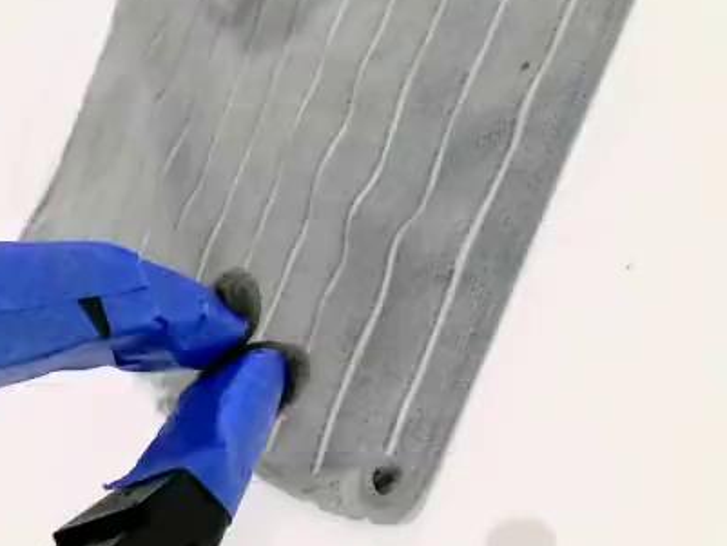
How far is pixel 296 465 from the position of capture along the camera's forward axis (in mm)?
269

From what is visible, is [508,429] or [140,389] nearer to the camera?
[508,429]

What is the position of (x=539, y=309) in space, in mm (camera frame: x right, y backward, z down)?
(50, -235, 10)

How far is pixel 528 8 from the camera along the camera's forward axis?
0.262 meters

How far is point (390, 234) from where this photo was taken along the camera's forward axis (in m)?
0.267

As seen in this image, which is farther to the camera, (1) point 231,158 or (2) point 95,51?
(2) point 95,51

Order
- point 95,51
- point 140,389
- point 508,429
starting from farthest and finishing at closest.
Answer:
point 95,51 → point 140,389 → point 508,429

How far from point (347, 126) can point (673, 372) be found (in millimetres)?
144

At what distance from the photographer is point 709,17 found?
22.4cm

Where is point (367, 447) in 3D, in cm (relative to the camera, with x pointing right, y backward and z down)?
(0.1, -25.5, 5.4)

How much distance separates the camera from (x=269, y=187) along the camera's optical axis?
31.4 cm

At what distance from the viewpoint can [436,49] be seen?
0.930 feet

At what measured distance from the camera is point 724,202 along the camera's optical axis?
8.25 inches

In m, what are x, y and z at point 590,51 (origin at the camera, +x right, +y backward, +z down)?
(0.066, -0.244, -0.065)

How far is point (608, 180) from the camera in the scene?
0.759 feet

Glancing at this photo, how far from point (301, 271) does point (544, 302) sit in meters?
0.092

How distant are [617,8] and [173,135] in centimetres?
20.5

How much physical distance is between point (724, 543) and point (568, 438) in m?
0.044

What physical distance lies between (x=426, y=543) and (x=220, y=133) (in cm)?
19.1

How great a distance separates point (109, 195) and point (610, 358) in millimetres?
266

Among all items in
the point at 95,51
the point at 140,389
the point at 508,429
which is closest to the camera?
the point at 508,429

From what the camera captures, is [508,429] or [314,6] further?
[314,6]

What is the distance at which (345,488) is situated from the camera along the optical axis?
257 millimetres
